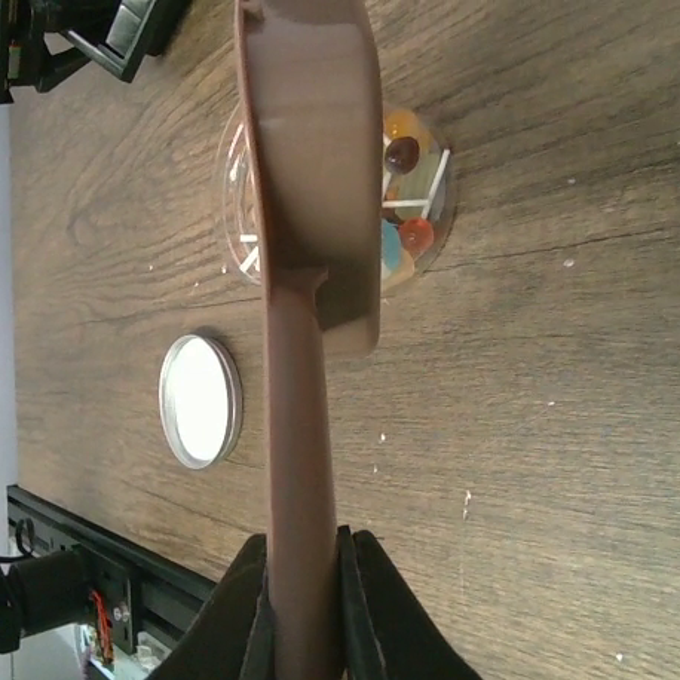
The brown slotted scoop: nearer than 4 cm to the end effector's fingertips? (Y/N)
N
